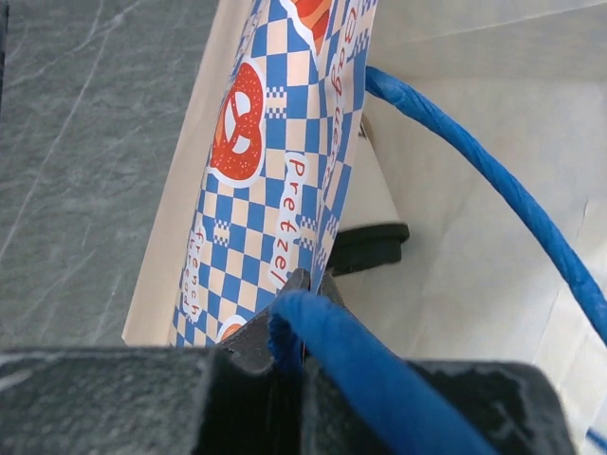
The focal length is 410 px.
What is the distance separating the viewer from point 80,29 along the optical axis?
55.0cm

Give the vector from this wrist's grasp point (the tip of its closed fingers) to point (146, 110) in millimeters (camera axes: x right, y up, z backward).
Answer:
(-194, 161, -362)

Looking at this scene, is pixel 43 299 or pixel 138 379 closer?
pixel 138 379

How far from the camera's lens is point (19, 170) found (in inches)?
18.94

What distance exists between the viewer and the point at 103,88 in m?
0.52

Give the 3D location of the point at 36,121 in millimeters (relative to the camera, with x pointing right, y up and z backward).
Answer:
(-314, 125, -503)

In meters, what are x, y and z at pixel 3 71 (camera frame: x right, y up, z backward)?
(-0.372, 0.194, -0.534)

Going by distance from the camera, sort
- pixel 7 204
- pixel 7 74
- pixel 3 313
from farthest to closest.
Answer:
pixel 7 74, pixel 7 204, pixel 3 313

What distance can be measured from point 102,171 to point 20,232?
0.10 metres

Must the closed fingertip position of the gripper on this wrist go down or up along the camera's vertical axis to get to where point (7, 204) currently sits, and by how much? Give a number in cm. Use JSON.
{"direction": "up", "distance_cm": 4.4}

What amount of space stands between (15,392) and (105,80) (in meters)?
0.57

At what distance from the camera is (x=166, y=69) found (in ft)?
1.75

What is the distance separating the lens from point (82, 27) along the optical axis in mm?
551

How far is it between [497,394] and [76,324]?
472 mm

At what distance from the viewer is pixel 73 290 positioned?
43.8 cm

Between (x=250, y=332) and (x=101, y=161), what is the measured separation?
0.47m

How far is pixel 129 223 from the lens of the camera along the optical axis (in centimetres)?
46.3

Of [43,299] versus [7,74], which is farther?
[7,74]

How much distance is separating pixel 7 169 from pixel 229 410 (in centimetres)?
55.4

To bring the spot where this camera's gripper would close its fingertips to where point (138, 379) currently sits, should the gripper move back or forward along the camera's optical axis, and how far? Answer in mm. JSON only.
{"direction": "back", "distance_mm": 115}

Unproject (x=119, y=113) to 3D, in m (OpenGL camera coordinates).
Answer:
(-0.221, 0.138, -0.508)

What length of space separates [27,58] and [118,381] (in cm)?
63.7

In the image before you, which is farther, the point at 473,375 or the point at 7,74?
the point at 7,74

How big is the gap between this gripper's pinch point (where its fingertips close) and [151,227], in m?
0.36

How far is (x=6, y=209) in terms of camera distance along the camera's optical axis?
1.526ft

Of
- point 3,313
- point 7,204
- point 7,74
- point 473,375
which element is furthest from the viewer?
point 7,74

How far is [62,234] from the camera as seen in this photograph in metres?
0.46
